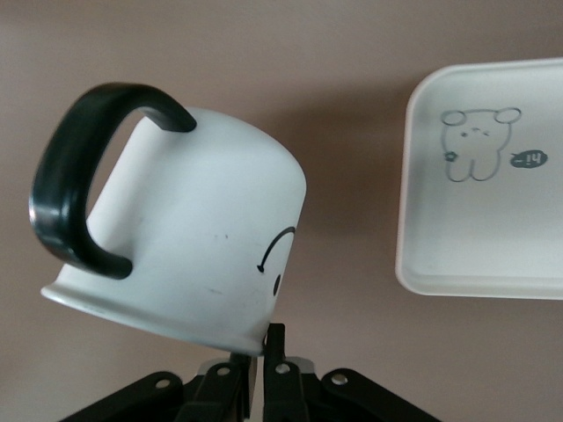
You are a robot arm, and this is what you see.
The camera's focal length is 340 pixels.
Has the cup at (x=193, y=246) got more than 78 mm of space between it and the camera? yep
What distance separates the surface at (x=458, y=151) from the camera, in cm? around 29.1 cm
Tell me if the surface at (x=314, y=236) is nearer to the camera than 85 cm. yep
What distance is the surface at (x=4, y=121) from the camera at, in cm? around 34.8 cm
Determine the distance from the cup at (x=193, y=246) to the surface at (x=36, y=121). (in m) around 0.332 m
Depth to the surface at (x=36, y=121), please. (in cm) around 34.3 cm
